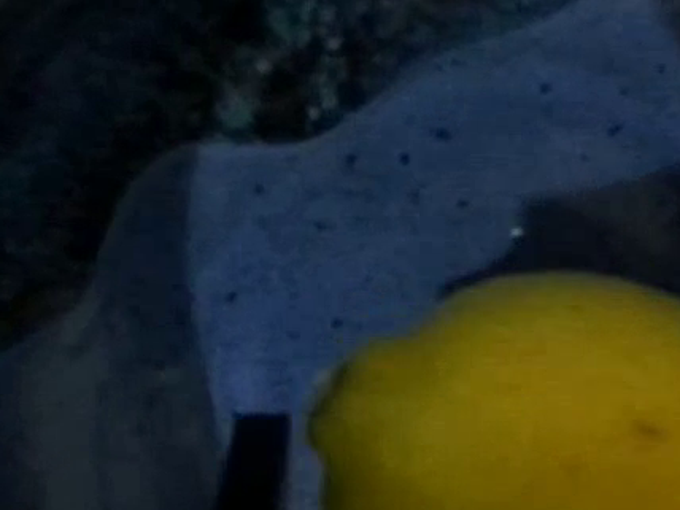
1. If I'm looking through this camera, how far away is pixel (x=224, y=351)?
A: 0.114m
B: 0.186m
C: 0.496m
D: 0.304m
B
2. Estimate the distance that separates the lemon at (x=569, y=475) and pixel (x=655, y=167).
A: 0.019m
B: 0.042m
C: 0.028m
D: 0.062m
D
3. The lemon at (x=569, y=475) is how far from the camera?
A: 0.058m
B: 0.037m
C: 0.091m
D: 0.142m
D
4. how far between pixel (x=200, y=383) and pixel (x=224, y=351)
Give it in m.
0.006m.
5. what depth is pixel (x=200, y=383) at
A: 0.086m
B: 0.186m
B
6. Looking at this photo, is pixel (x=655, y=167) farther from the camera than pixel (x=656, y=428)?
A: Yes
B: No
A
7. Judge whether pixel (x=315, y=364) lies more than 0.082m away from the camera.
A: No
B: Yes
B
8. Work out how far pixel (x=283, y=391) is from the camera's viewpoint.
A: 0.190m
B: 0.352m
A
